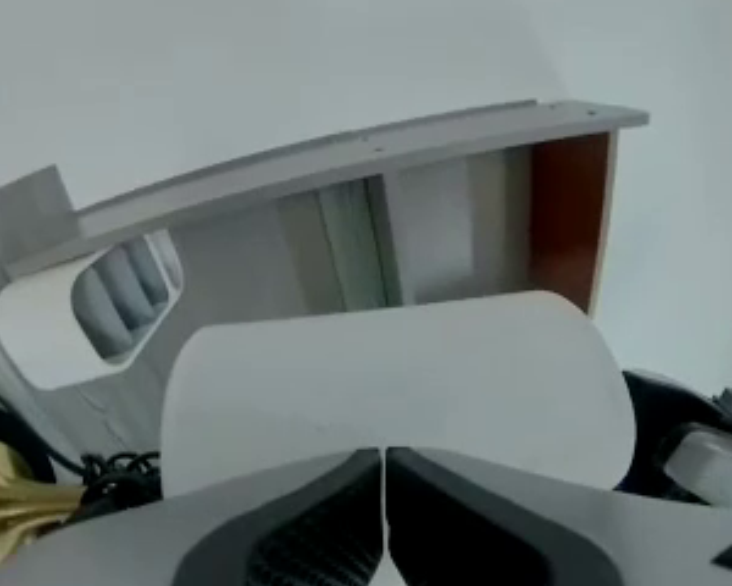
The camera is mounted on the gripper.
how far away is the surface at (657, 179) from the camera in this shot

491 mm

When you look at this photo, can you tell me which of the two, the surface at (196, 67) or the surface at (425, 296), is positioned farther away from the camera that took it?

the surface at (425, 296)

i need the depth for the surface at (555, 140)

363 mm

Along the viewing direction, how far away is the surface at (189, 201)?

261 mm

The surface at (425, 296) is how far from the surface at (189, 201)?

321 mm

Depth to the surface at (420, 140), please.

290 mm

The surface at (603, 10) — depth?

346 mm

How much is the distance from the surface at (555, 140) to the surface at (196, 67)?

383 mm

